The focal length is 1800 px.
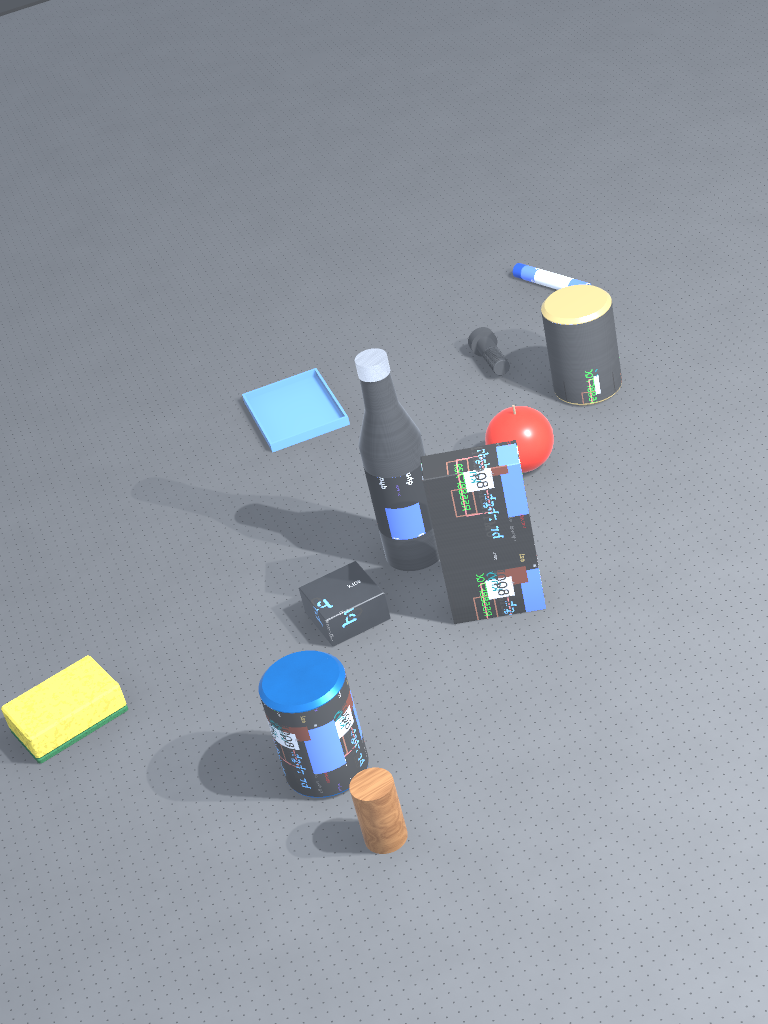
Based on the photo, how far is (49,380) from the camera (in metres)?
2.17

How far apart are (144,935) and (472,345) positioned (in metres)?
0.83

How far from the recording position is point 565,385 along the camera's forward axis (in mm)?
1910

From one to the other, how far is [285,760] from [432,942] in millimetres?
215

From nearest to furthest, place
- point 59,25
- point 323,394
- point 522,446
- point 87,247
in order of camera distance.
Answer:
point 522,446, point 323,394, point 87,247, point 59,25

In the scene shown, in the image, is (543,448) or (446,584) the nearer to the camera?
(446,584)

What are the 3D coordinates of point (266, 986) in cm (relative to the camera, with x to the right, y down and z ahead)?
(-9.1, 36.7, 139.0)

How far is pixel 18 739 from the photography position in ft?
5.46

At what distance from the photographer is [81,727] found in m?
1.65

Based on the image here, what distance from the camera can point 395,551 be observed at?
1.75 metres

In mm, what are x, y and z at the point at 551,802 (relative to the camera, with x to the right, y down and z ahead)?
(138, 240, 1484)

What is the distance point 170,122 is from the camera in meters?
2.71

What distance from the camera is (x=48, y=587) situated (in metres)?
1.85

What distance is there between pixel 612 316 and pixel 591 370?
0.198ft

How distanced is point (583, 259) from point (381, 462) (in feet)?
1.96

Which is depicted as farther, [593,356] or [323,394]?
[323,394]

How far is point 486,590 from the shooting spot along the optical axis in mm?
1658
